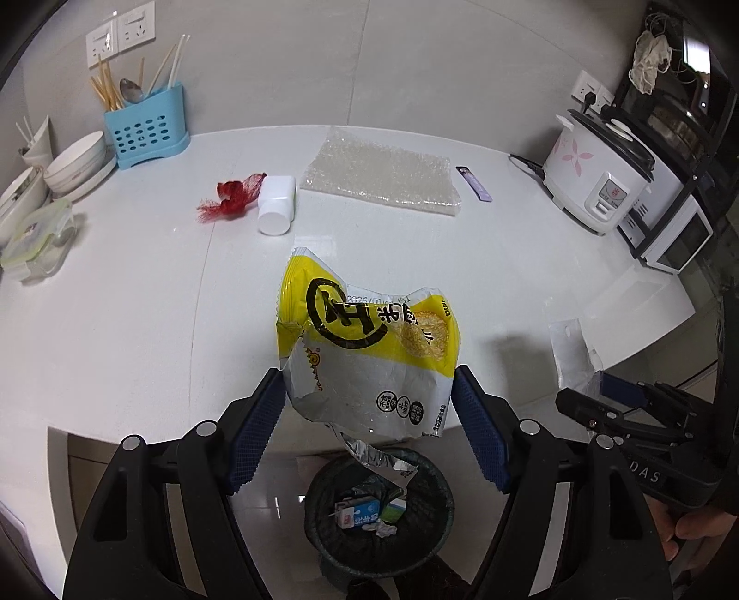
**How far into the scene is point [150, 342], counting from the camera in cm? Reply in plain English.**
Maybe 21.1 centimeters.

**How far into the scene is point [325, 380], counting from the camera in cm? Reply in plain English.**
Maybe 11.4 centimeters.

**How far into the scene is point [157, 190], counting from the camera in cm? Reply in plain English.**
Maybe 32.6 centimeters.

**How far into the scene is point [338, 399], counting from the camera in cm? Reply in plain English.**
Maybe 11.2 centimeters.

